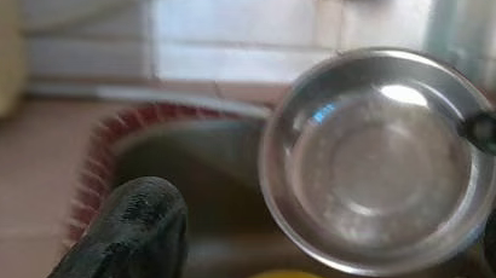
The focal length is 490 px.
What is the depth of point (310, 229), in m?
0.332
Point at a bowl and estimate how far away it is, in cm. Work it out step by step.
Pixel: (373, 183)
Edge pixels: (358, 51), (397, 274)
Size in the image = √((397 - 358)² + (274 - 51)²) = 226 px
Physical size ≈ 15.3 cm
Depth = focal length · physical size / size in the image = 490 · 15.3 / 226 = 33.2 cm
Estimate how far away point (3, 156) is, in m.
0.304
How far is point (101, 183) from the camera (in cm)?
30.1
